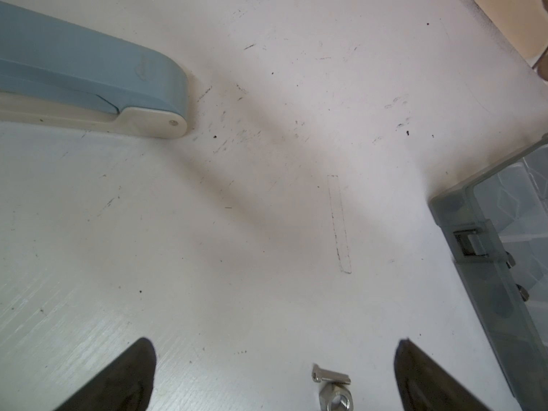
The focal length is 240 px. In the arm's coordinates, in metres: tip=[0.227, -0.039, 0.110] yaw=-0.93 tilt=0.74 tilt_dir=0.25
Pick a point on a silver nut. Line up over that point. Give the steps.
Silver nut: at (335, 395)
Going straight down, the gripper lands at: (230, 313)
Offset right in the image ≈ 0.082 m
Offset up in the image ≈ -0.060 m
Image right, in the arm's axes = (cos(yaw), sin(yaw)) = (cos(-0.93), sin(-0.93)) = (0.598, -0.802)
Image up, in the arm's axes = (-sin(yaw), cos(yaw)) = (0.802, 0.598)
Move = offset right * image right + offset up * image up = 0.082 * (0.598, -0.802) + (-0.060) * (0.802, 0.598) = (0.001, -0.102) m
New position = tip + move = (0.227, -0.039) + (0.001, -0.102) = (0.228, -0.141) m
Length of the move = sqrt(0.001^2 + (-0.102)^2) = 0.102 m
Lined up already (within 0.02 m)? 0.102 >= 0.02, so no
